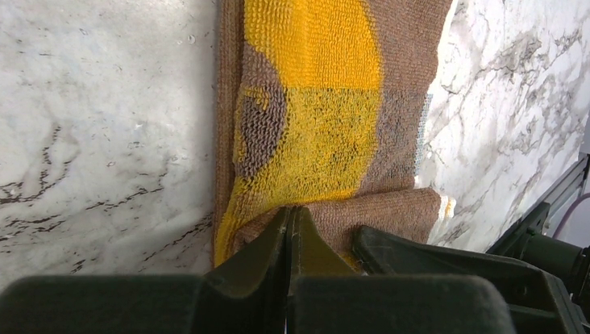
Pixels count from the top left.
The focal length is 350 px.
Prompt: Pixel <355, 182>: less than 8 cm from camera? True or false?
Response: False

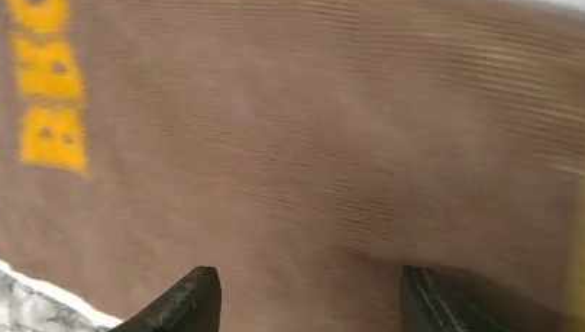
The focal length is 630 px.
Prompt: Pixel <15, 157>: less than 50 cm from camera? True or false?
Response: True

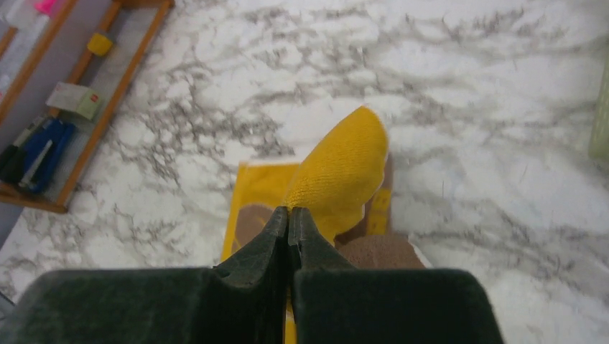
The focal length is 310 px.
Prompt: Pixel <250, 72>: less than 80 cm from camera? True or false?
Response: True

